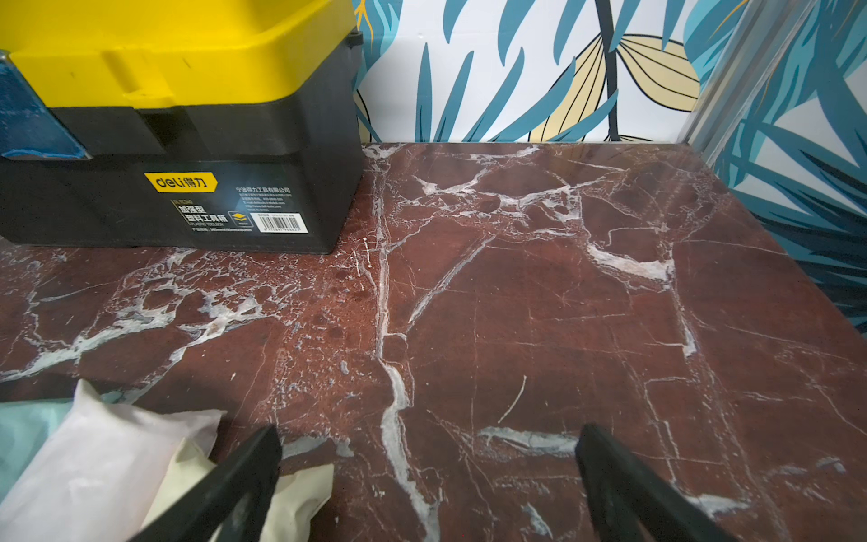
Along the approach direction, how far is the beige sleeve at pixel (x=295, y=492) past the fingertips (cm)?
About 1.4 cm, forward only.

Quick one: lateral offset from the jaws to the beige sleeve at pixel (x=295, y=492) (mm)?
58 mm to the left, more or less.

